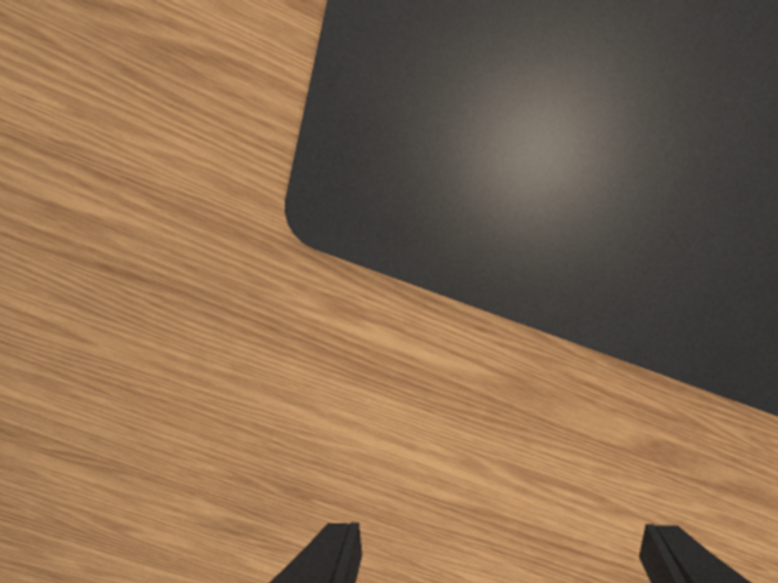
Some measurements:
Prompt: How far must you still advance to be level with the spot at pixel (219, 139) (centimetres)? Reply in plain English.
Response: To be level with the spot at pixel (219, 139), the gripper must still advance 11.6 centimetres.

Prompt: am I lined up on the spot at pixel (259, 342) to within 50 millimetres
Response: no

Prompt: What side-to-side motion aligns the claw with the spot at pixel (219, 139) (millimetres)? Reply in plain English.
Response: Measured sideways from the fingers, the position of the spot at pixel (219, 139) is 102 millimetres left.

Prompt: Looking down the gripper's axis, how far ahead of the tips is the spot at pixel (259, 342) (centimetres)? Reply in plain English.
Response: In the gripper's forward direction, the gap from the tips to the spot at pixel (259, 342) measures 11.7 centimetres.

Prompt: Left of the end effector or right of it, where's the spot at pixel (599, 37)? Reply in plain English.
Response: The spot at pixel (599, 37) lies to the gripper's right.

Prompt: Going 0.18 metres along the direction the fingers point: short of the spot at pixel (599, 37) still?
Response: no

